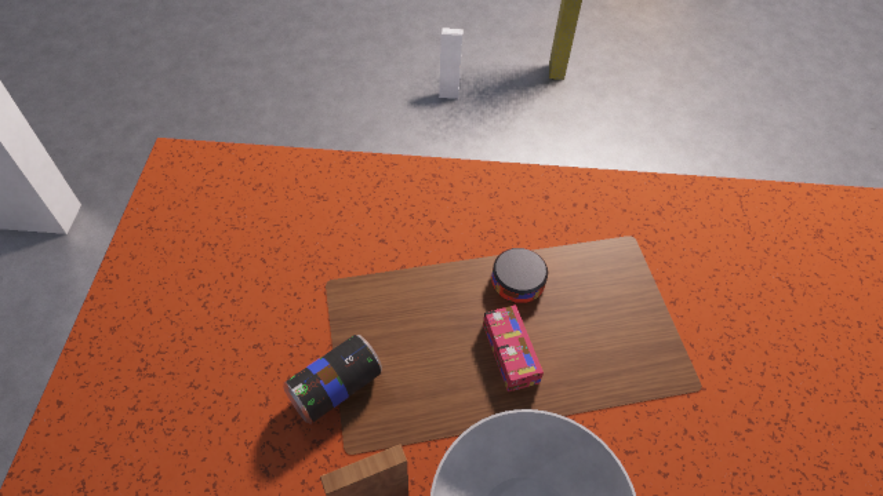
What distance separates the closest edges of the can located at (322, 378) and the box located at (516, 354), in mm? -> 163
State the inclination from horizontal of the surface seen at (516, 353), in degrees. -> 0
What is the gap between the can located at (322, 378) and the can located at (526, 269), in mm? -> 220
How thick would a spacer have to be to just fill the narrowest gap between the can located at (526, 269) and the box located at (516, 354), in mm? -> 24
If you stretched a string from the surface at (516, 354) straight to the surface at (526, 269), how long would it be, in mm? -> 148
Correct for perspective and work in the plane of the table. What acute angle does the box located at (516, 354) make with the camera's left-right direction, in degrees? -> 74
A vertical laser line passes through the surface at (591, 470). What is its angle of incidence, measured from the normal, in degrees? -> 47
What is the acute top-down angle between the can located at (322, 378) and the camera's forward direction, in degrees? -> 48
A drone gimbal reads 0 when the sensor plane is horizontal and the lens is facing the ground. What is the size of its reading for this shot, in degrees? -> 36
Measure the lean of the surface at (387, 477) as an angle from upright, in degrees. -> 1
